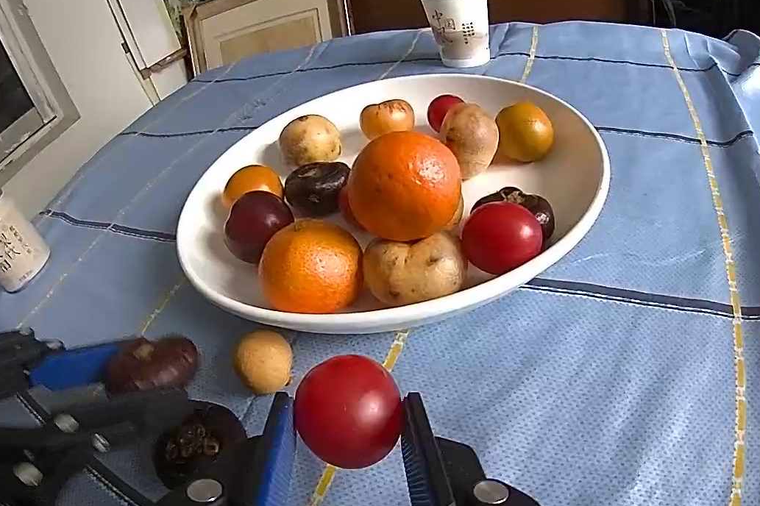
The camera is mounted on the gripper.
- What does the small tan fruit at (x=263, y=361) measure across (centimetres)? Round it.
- Approximately 3 cm.
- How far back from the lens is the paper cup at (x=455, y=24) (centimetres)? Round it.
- Approximately 39 cm.
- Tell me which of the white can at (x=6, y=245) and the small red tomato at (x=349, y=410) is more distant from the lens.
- The white can.
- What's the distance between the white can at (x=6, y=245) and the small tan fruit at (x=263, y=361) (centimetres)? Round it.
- Approximately 33 cm.
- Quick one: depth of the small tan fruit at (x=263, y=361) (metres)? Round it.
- Approximately 0.19 m.
